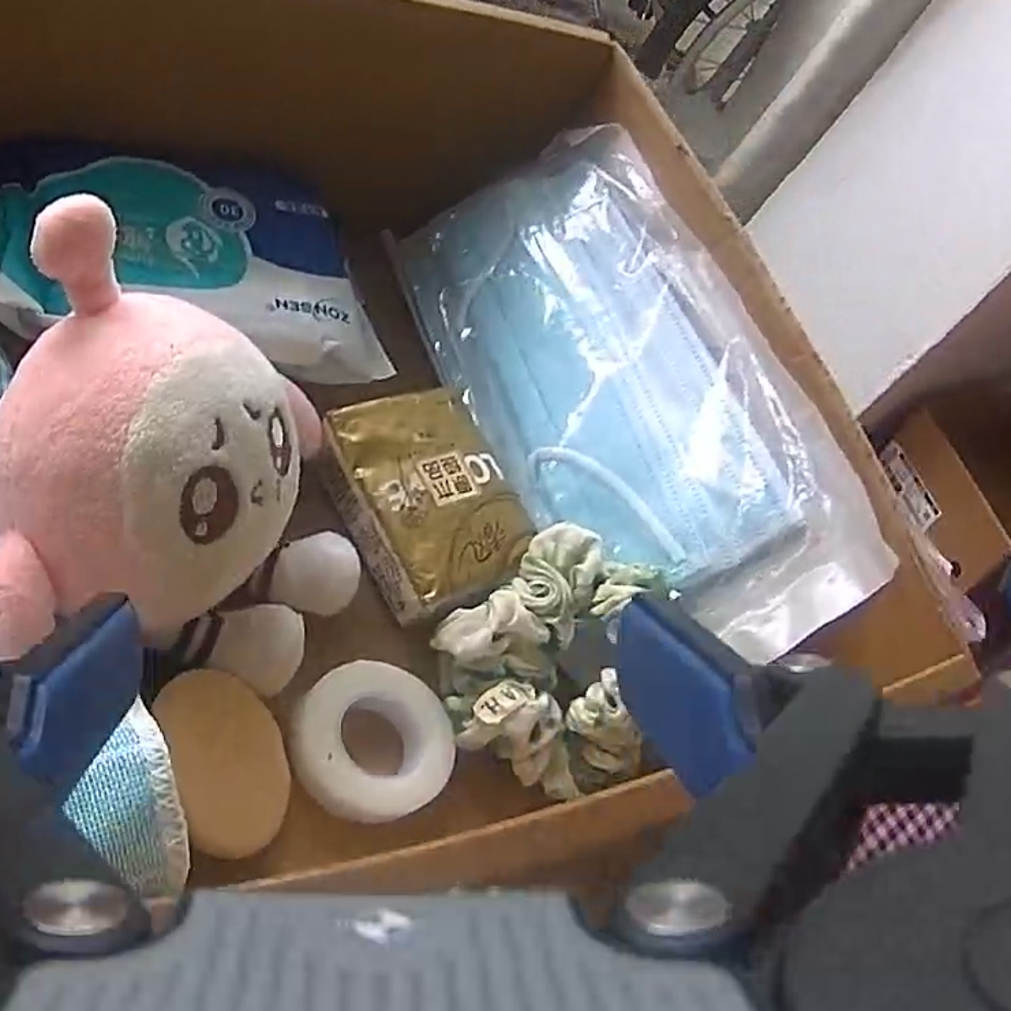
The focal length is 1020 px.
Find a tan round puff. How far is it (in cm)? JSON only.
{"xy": [224, 762], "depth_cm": 26.4}
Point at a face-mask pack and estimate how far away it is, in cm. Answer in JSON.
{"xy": [631, 386], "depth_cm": 35.8}
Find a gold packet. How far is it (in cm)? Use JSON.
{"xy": [433, 502], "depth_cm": 33.0}
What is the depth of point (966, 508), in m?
1.024
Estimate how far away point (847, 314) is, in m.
1.084
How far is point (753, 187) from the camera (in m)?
1.193
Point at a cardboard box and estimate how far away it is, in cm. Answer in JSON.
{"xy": [126, 59], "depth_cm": 33.4}
